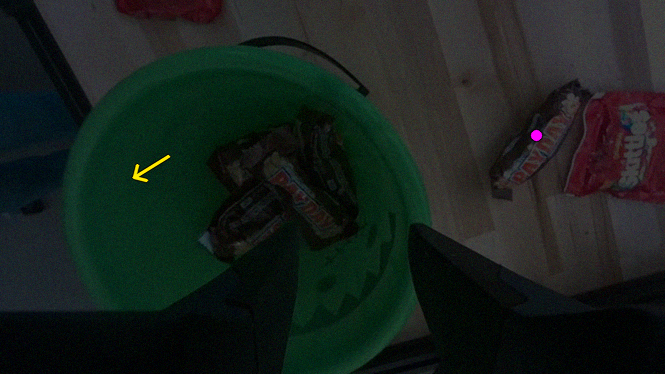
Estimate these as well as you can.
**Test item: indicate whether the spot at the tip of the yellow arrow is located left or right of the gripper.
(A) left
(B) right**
(A) left

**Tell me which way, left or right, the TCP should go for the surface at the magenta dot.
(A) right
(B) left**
(A) right

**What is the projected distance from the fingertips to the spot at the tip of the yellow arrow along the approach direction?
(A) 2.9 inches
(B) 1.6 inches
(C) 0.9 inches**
(A) 2.9 inches

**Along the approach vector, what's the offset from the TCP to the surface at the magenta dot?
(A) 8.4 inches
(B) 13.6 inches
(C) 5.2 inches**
(C) 5.2 inches

